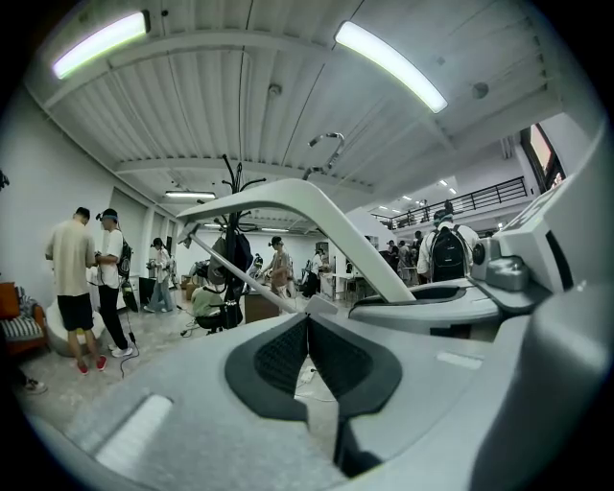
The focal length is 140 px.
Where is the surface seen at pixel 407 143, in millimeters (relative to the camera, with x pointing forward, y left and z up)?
(1724, -1564, 1576)

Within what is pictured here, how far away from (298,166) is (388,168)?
1.748m

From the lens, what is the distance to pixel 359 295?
2715mm

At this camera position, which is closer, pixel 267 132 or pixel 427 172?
pixel 267 132

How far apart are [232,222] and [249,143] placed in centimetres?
193.0

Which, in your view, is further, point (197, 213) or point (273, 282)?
point (273, 282)

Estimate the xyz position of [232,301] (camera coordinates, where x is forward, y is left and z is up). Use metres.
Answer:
(0.679, 0.387, -0.301)

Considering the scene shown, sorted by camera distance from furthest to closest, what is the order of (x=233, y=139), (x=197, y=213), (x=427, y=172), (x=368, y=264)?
1. (x=427, y=172)
2. (x=233, y=139)
3. (x=197, y=213)
4. (x=368, y=264)

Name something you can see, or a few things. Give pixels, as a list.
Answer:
- thin metal hook [332,135]

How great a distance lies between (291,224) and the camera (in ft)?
15.481

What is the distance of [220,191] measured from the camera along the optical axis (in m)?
3.272

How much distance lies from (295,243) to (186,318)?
3552mm

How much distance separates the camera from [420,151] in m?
1.806

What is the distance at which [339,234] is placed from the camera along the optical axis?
0.122 metres

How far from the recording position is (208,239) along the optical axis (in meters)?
4.091

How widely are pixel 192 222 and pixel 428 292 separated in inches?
13.73

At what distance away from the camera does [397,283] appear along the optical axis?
10.6cm

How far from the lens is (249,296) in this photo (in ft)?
6.028
